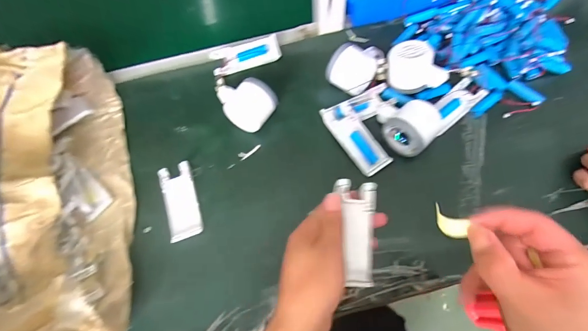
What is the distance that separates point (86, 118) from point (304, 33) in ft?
1.214

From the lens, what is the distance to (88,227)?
1.378 ft

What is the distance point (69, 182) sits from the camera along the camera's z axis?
1.404ft

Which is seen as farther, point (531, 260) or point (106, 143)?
point (106, 143)

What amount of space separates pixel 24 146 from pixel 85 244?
0.143 meters

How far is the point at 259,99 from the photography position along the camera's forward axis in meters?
0.434

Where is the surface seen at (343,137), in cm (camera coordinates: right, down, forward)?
(6.9, -3.9, 43.0)

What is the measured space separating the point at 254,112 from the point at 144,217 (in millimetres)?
205

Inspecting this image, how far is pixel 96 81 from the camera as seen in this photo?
0.504 meters

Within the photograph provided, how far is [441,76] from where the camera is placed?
411mm

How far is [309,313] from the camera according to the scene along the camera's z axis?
0.251m

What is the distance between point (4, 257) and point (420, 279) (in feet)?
1.506

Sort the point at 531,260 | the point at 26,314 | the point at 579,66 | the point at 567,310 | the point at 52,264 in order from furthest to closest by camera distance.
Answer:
the point at 579,66
the point at 52,264
the point at 26,314
the point at 531,260
the point at 567,310

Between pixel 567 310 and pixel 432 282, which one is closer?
pixel 567 310

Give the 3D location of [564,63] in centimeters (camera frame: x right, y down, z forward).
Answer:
(40.4, -15.2, 46.0)

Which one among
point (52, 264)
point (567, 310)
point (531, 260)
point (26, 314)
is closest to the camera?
point (567, 310)

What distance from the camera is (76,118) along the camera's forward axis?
47.3cm

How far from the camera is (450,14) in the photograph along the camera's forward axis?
1.594 feet

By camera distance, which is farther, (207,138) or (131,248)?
(207,138)

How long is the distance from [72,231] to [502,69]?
651 millimetres

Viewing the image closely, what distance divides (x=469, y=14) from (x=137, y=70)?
20.52 inches

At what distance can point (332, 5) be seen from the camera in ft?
1.518

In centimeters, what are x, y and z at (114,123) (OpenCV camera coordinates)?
(-27.4, -6.5, 48.1)
